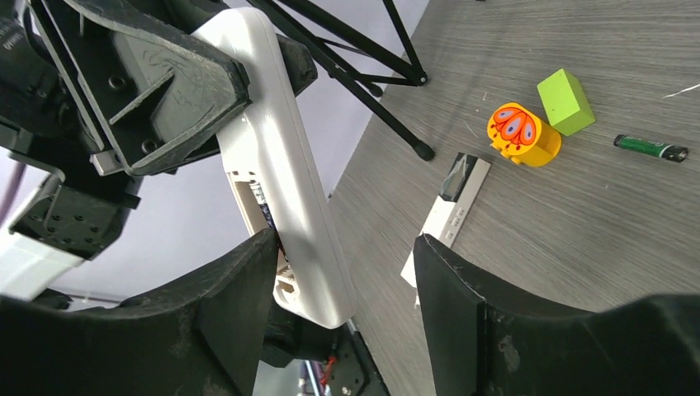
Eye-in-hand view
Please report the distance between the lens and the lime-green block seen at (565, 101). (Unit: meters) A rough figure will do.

0.29 m

